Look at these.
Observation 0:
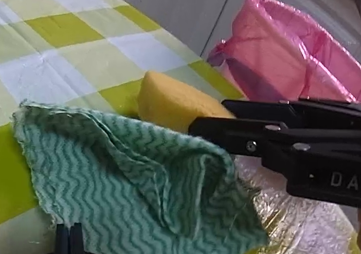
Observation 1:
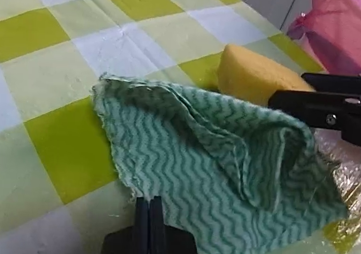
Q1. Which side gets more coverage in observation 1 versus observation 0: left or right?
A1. left

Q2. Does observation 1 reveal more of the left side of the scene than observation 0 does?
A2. yes

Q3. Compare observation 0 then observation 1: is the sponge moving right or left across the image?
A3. right

